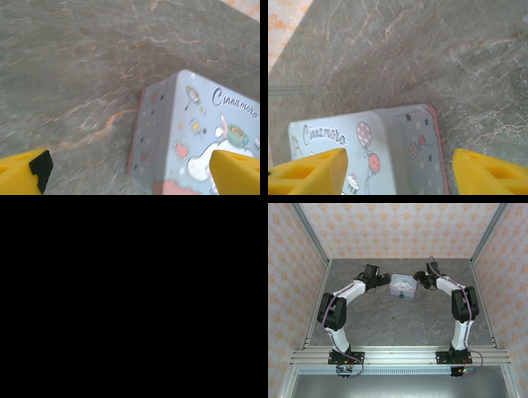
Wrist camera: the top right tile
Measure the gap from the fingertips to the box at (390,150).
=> Looks like 0.7 cm.
